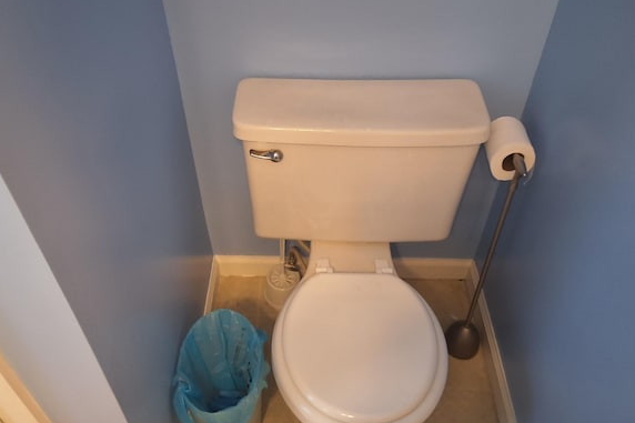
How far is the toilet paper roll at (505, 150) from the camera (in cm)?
110.3
